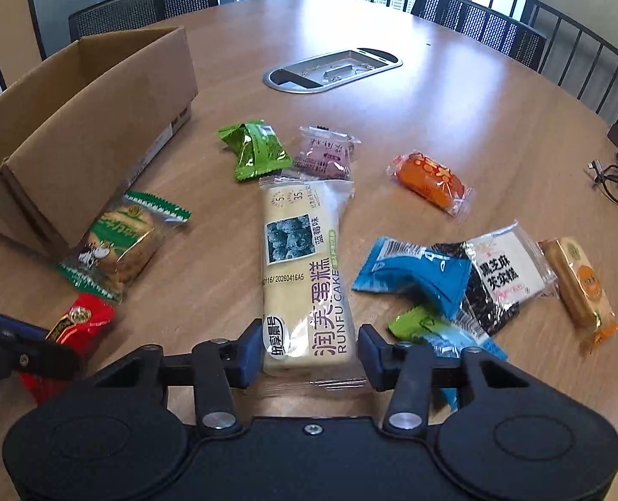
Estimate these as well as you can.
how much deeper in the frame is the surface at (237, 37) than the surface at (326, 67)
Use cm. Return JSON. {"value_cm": 8.1}
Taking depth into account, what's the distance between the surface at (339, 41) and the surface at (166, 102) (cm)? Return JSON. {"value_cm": 38.3}
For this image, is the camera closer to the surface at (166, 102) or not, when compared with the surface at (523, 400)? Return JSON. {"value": false}
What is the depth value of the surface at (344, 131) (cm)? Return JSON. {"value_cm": 29.1}
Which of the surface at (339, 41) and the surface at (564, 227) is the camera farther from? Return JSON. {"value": "surface at (339, 41)"}
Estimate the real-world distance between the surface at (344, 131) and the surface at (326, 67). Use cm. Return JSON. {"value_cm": 17.4}
